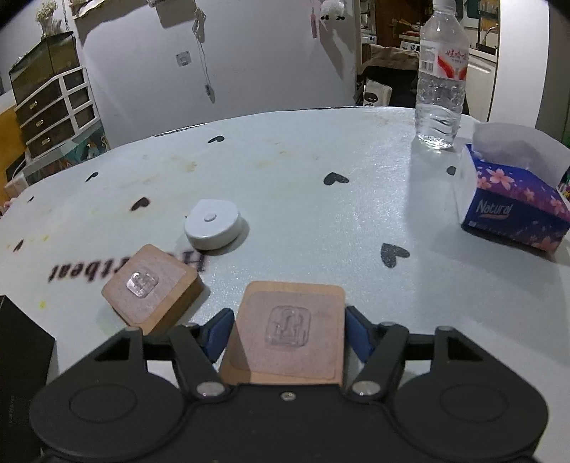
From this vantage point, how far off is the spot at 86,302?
It's 184 mm away.
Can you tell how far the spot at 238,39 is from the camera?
About 726 mm from the camera.
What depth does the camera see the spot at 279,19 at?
That's 675 mm.
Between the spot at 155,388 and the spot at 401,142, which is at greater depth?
It would be the spot at 401,142.
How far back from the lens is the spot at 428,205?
About 229 mm from the camera.
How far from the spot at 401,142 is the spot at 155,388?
Estimated: 375 mm.
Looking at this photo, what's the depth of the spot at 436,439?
Depth: 35 mm.
